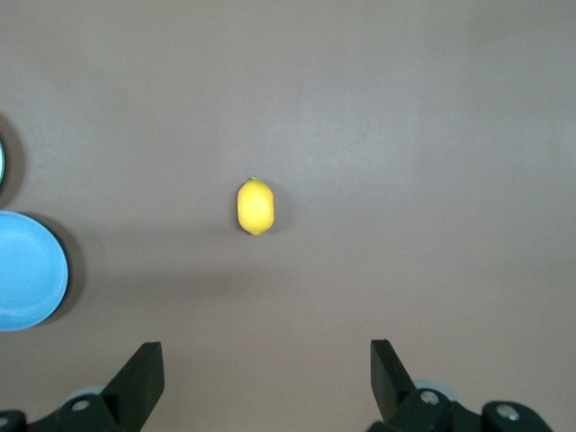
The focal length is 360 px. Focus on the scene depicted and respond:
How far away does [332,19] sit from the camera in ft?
1.887

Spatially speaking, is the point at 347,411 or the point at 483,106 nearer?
the point at 483,106

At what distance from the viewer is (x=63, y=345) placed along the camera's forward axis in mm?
613

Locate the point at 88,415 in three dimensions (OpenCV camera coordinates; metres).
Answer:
(-0.056, 0.056, 0.098)

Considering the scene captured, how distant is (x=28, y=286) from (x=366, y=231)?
1.896ft

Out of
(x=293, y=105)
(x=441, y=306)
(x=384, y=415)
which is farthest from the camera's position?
(x=441, y=306)

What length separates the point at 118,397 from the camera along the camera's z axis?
0.113m

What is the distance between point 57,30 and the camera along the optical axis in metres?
0.563

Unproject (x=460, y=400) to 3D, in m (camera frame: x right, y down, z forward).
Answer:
(0.320, 0.343, 0.648)

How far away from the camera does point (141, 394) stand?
0.127 metres

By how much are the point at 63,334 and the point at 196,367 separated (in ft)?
0.773

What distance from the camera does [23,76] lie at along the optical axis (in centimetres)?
56.8

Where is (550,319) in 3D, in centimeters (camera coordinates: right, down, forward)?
(48.2, 19.0, 63.8)

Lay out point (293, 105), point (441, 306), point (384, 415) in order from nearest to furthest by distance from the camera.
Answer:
point (384, 415) → point (293, 105) → point (441, 306)

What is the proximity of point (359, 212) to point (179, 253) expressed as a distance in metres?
0.316

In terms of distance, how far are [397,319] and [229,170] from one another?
1.291 feet

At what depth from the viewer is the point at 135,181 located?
0.591m

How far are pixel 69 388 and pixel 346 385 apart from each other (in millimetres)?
492

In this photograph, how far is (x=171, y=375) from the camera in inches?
24.61

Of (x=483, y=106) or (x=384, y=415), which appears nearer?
(x=384, y=415)

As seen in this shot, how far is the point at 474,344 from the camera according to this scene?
63.8 centimetres

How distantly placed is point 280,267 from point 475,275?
1.148ft

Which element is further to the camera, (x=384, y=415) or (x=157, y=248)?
(x=157, y=248)
